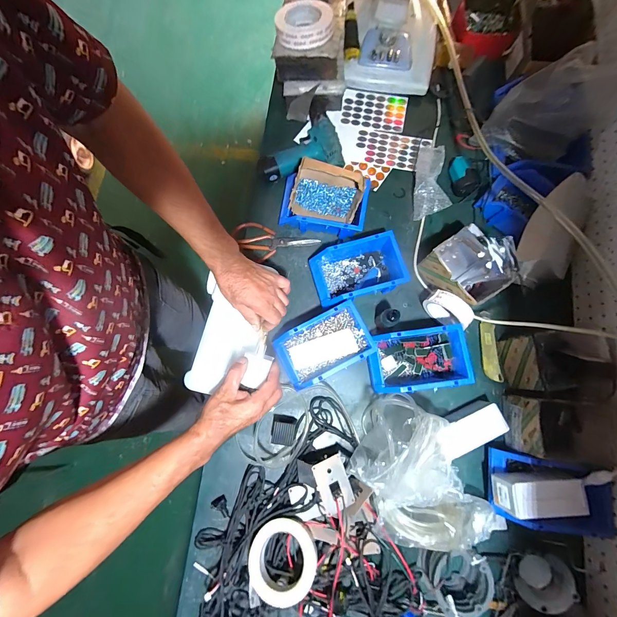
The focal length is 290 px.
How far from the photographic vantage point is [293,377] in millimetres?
592

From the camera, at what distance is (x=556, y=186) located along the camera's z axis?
59.3 centimetres

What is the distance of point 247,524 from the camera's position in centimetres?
54.7

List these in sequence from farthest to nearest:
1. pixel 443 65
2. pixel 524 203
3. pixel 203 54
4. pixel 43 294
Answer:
1. pixel 203 54
2. pixel 443 65
3. pixel 524 203
4. pixel 43 294

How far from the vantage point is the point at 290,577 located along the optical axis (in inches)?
20.42

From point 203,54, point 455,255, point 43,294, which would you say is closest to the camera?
point 43,294

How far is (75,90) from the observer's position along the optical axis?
26.4cm

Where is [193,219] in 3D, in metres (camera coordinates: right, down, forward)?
(-0.157, -0.122, 0.401)

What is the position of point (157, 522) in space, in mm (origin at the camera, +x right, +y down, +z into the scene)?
(-637, 898, 1232)

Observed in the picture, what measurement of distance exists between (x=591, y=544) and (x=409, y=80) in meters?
1.027

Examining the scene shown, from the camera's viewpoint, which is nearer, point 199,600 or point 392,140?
point 199,600

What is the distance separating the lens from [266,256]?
2.214 feet

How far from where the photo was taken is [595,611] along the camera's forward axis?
19.64 inches

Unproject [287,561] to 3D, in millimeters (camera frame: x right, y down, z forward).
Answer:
(-40, 473, 548)

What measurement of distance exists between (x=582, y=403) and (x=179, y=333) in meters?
0.903

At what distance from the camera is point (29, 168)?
206 mm

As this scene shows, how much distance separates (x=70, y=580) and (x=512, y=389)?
2.400ft

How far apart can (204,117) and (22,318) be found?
178.4cm

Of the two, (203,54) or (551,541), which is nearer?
(551,541)

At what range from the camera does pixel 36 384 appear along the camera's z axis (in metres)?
0.232

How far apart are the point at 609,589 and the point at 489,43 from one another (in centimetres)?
116.9

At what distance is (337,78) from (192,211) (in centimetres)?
55.9

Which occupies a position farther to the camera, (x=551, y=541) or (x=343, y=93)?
(x=343, y=93)
